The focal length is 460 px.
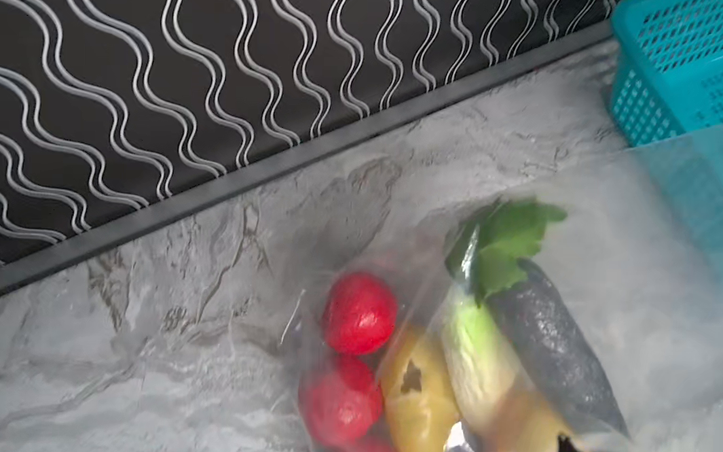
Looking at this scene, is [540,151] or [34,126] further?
[540,151]

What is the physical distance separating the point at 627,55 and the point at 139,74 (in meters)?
0.40

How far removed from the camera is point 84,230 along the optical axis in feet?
1.57

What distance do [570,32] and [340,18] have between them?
312 millimetres

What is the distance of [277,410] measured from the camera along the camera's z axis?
38.1cm

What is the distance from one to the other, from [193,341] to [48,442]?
12.7 centimetres

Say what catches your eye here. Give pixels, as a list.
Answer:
- white-green radish [476, 356]
- green leaf [506, 236]
- dark cucumber [555, 342]
- potato [415, 406]

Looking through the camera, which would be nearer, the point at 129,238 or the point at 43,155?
the point at 43,155

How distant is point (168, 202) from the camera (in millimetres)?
479

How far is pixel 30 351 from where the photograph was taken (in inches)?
16.43

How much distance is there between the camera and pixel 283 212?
450 mm

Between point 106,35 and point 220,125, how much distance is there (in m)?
0.12

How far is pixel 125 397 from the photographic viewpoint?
396 mm

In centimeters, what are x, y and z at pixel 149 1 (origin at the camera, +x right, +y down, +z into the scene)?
(-14.4, -14.4, 32.9)

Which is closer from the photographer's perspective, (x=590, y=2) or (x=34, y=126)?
(x=34, y=126)

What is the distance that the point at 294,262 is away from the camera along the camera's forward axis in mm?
429

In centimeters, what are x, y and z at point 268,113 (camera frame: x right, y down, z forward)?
(-8.8, -10.2, 45.4)

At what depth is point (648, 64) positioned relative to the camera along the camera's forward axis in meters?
0.36
